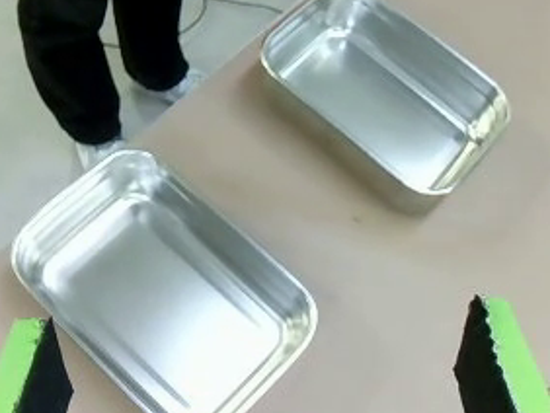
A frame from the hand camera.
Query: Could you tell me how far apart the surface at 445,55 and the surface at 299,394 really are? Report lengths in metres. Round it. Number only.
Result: 0.29
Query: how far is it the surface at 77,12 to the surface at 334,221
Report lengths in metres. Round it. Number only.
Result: 0.68
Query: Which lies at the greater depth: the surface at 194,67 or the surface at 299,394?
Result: surface at 194,67
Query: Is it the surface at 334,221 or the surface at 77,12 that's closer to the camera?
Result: surface at 334,221
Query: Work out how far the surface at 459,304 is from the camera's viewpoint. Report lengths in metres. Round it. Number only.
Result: 0.53
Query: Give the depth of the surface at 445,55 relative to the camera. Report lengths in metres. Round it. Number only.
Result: 0.56
